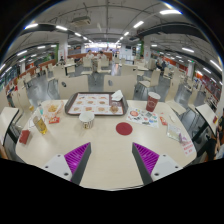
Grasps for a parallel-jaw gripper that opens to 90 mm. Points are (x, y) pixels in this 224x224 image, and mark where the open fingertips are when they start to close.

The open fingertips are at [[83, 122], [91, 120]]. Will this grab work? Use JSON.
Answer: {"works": false, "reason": "too_narrow"}

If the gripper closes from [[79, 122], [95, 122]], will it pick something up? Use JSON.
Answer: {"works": true}

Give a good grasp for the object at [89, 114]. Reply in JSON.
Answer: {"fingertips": [[79, 123], [95, 120]]}

